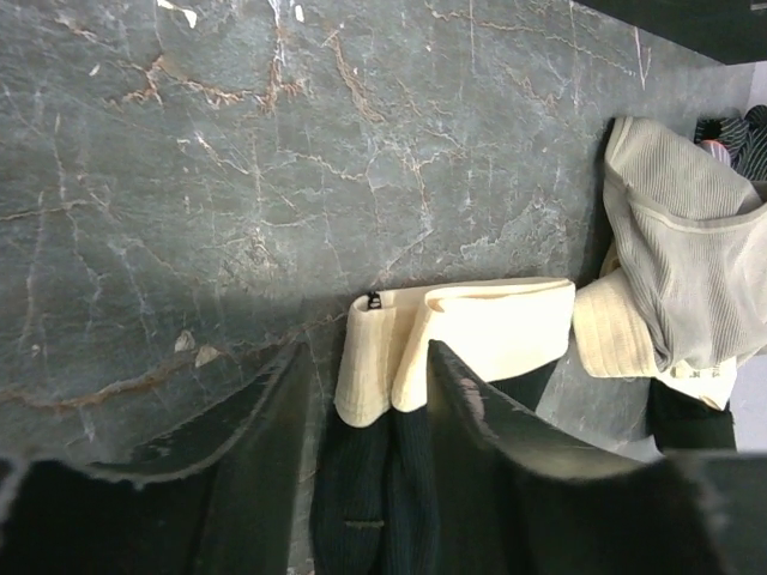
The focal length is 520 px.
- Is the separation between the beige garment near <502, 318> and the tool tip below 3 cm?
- no
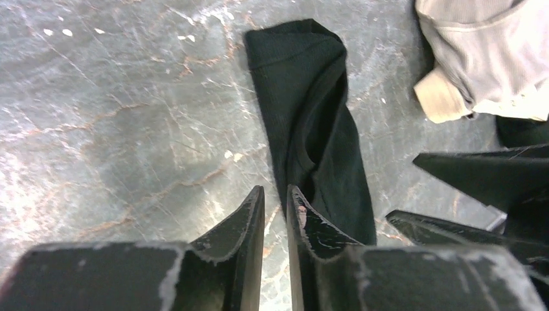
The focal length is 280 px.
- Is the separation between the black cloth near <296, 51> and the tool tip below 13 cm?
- yes
